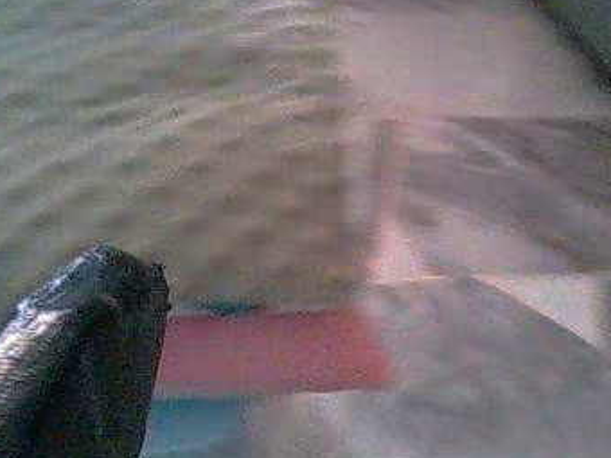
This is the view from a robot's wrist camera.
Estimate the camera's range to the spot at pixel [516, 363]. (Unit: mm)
715 millimeters
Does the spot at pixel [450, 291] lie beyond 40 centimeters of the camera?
Yes
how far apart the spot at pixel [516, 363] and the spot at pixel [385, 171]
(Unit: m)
0.304 meters
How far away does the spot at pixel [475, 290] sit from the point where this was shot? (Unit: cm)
78.3 centimeters
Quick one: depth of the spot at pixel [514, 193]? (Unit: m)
0.885 meters
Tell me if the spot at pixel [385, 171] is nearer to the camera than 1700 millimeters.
Yes
